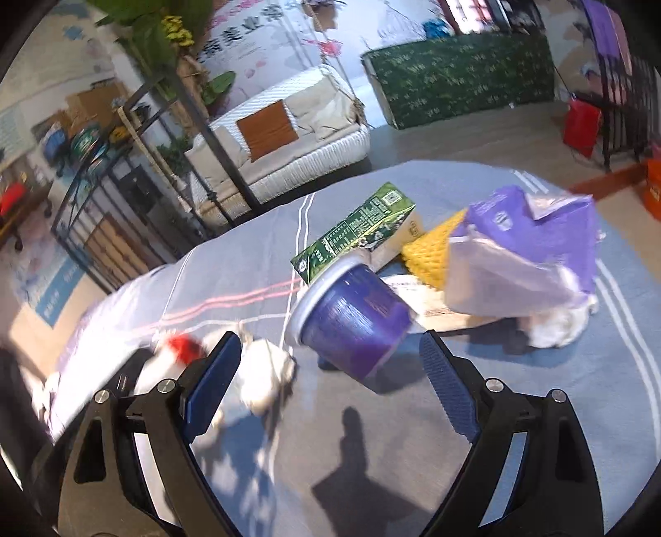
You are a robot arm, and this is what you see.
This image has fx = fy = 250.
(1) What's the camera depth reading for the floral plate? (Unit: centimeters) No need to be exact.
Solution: no floral plate in view
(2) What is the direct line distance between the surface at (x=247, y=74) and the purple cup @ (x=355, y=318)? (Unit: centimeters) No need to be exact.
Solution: 252 cm
